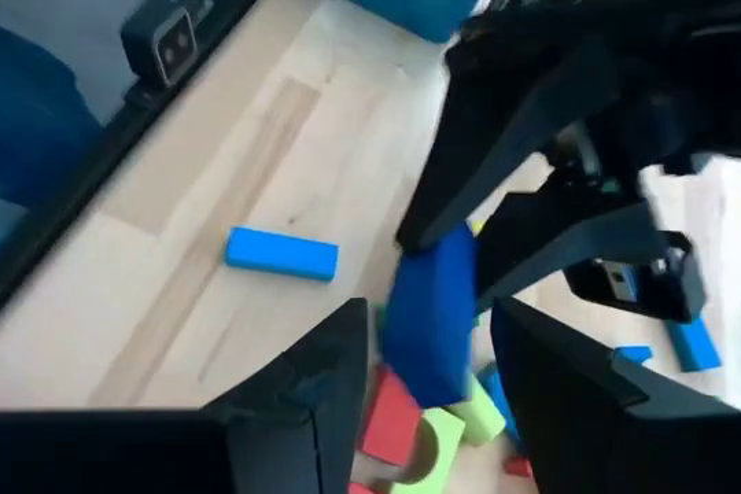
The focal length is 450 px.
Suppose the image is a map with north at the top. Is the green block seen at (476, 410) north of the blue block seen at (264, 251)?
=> no
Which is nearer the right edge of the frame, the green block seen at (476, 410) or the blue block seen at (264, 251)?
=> the green block
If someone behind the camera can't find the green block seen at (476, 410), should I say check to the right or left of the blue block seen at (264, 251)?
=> right
